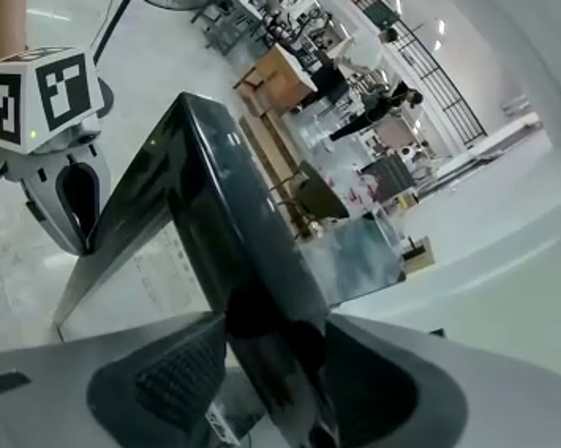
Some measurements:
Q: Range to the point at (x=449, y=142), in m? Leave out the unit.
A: 5.619
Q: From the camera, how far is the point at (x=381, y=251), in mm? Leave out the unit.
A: 1512
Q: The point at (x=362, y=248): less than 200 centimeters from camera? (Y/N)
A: Y
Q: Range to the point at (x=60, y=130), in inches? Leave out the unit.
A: 5.2
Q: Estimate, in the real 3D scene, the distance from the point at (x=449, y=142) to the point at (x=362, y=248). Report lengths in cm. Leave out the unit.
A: 628.7
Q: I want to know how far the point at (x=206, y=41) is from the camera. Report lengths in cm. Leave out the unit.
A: 263.2
